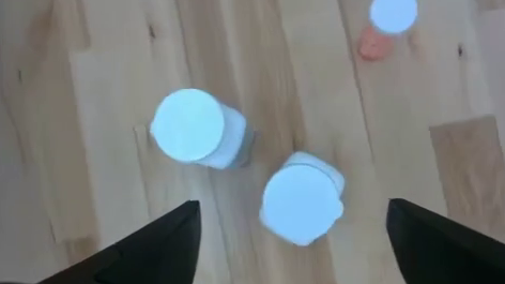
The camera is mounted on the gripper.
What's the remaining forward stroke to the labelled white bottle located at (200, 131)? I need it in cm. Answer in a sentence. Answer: Depth-wise, along the approach, the labelled white bottle located at (200, 131) lies in front of the fingers by 7.9 centimetres.
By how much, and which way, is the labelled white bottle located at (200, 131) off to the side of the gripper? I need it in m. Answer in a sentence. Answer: The sideways correction needed to align the end effector with the labelled white bottle located at (200, 131) is 0.043 metres to the left.
